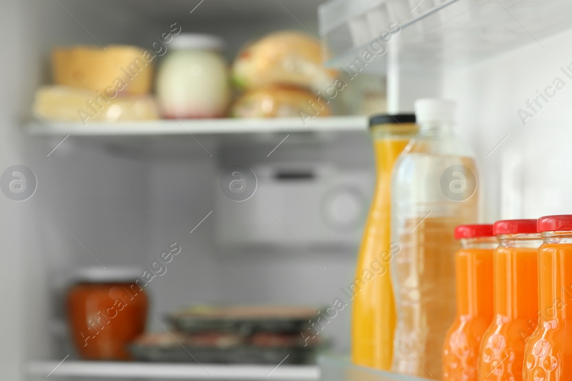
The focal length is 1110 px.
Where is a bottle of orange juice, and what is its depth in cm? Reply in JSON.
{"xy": [377, 259], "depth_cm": 93.2}
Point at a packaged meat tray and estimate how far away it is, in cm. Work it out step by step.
Position in the image: (225, 349)
Edge pixels: (128, 347), (319, 349)
Size in the image = √((319 − 128)² + (349 − 347)²) = 191 px
Actual size ≈ 21.9 cm
Depth = focal length × actual size / size in the image = 1110 × 21.9 / 191 = 127.3 cm
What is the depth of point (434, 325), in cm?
88.5
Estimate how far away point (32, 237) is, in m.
1.303
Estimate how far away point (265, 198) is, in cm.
147.0
